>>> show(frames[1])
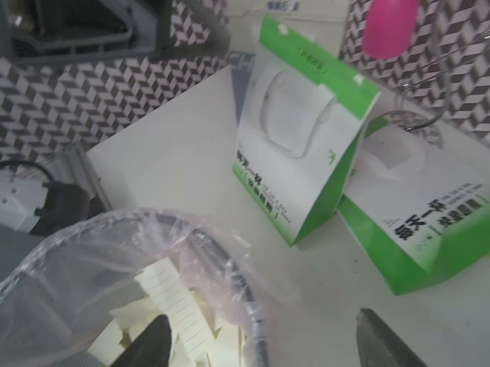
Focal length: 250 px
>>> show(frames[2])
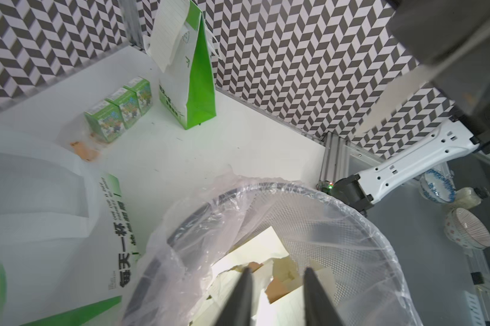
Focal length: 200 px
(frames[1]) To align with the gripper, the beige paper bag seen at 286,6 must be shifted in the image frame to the left.
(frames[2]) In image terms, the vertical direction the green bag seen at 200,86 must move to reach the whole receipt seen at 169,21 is up.
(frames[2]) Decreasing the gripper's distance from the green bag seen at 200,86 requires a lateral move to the left.
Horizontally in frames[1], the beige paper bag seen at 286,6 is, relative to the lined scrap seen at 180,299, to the right.
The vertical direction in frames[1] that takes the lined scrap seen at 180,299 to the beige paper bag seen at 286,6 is up.
